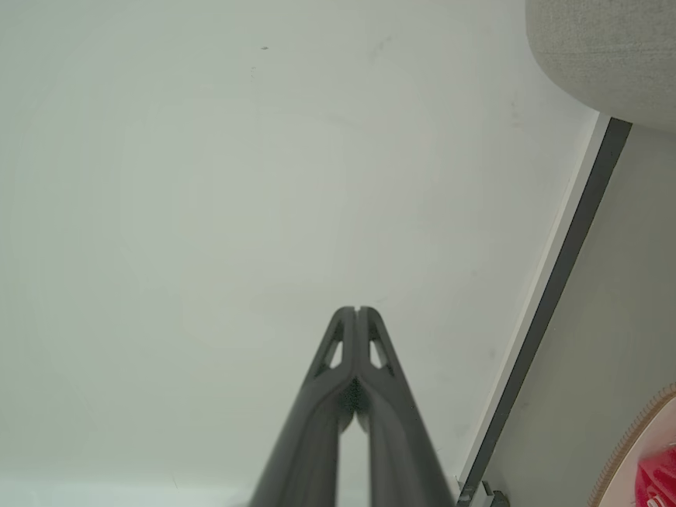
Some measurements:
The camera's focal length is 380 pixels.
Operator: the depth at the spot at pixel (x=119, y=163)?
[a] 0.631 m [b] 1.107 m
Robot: a
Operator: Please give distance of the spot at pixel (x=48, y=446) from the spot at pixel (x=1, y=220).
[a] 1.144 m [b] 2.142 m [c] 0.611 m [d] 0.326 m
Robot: c
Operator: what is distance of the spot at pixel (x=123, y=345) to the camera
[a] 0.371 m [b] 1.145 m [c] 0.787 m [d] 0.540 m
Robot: c
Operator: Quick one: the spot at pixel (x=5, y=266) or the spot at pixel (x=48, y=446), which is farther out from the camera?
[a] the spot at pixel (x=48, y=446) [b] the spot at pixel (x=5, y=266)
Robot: a
